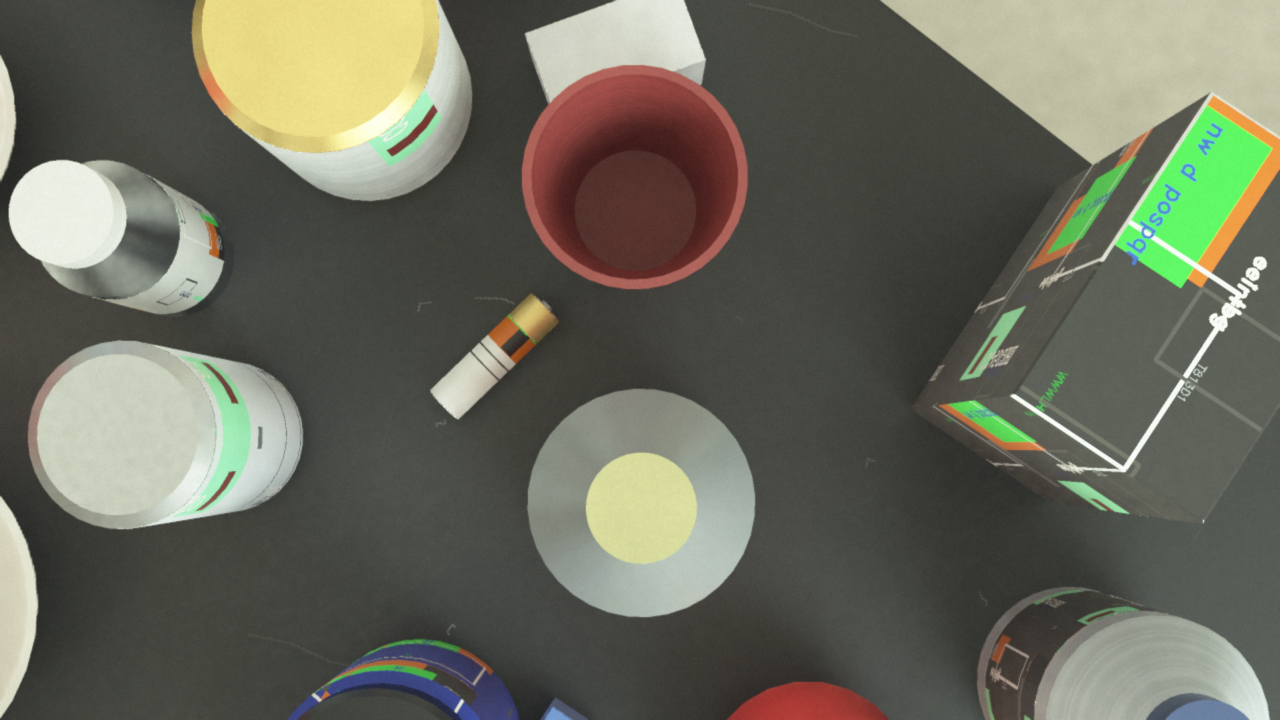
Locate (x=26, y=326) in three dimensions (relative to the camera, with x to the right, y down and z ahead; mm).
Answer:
(-220, -12, 618)

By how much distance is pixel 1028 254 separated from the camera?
582mm

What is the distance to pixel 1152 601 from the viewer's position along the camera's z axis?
61.3 centimetres

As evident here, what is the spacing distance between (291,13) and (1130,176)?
24.9cm

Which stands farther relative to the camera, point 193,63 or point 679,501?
point 193,63

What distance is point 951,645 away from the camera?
0.612 meters

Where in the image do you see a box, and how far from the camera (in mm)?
(1132,326), 450 mm

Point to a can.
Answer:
(340,87)

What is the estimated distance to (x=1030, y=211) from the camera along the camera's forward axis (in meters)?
0.620

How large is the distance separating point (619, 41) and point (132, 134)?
0.597ft

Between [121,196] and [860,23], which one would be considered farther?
[860,23]

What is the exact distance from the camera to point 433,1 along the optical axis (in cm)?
51.6

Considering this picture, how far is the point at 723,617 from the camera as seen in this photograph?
61.3 cm

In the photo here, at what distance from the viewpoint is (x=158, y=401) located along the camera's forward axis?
0.483 metres

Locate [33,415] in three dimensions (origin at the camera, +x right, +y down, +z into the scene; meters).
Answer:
(-0.170, 0.016, 0.485)

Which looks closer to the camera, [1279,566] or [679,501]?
[679,501]

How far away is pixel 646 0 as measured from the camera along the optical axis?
58.3 cm

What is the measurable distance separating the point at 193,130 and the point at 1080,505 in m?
0.337
